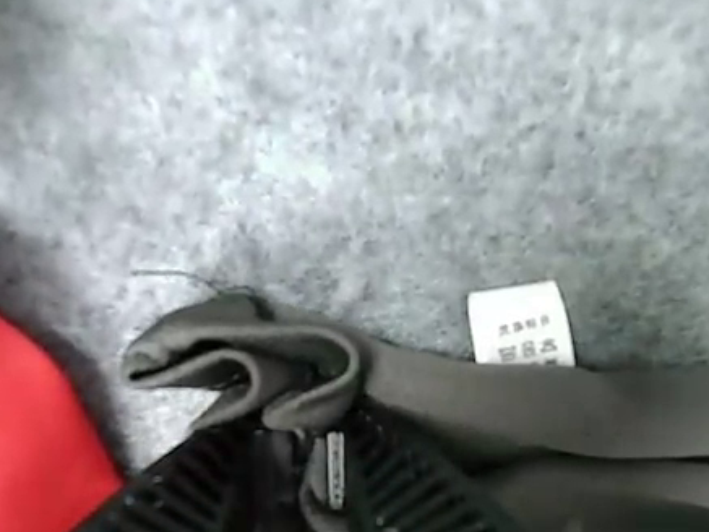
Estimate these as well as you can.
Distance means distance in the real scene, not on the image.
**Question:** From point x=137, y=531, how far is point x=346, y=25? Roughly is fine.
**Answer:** Roughly 0.07 metres.

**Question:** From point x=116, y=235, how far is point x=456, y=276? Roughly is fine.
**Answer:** Roughly 0.05 metres.

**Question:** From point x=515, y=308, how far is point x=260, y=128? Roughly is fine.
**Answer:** Roughly 0.05 metres.

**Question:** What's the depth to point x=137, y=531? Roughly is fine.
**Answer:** Roughly 0.09 metres.

